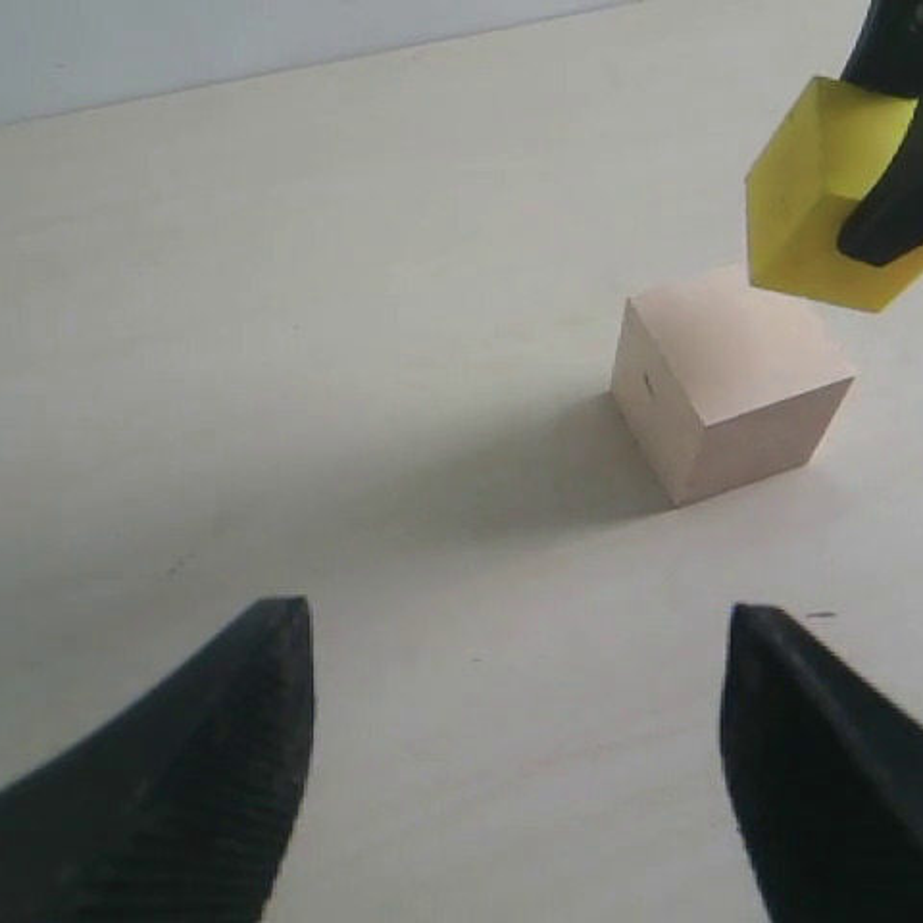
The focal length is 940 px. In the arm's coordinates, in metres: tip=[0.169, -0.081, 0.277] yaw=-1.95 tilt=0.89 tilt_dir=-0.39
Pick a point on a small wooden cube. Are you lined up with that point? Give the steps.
Small wooden cube: pixel (729, 375)
Spot straight below the gripper: (505, 885)
Offset right in the picture ≈ 0.098 m
Offset up in the picture ≈ 0.200 m
Picture right, in the arm's axes = (cos(yaw), sin(yaw)) = (cos(-1.95), sin(-1.95)) = (-0.370, -0.929)
Picture up, in the arm's axes = (-sin(yaw), cos(yaw)) = (0.929, -0.370)
Move = offset right * picture right + offset up * picture up = 0.098 * (-0.370, -0.929) + 0.200 * (0.929, -0.370) = (0.150, -0.165) m
New position = tip + move = (0.169, -0.081) + (0.150, -0.165) = (0.319, -0.246) m
Distance to move = sqrt(0.150^2 + (-0.165)^2) = 0.223 m
Lined up (within 0.02 m)? 0.223 >= 0.02, so no
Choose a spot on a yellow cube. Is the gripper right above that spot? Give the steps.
Yellow cube: pixel (837, 139)
Spot straight below the gripper: (505, 885)
Offset right in the picture ≈ 0.109 m
Offset up in the picture ≈ 0.217 m
Picture right, in the arm's axes = (cos(yaw), sin(yaw)) = (cos(-1.95), sin(-1.95)) = (-0.370, -0.929)
Picture up, in the arm's axes = (-sin(yaw), cos(yaw)) = (0.929, -0.370)
Move = offset right * picture right + offset up * picture up = 0.109 * (-0.370, -0.929) + 0.217 * (0.929, -0.370) = (0.161, -0.182) m
New position = tip + move = (0.169, -0.081) + (0.161, -0.182) = (0.330, -0.263) m
Distance to move = sqrt(0.161^2 + (-0.182)^2) = 0.243 m
Lined up (within 0.02 m)? 0.243 >= 0.02, so no
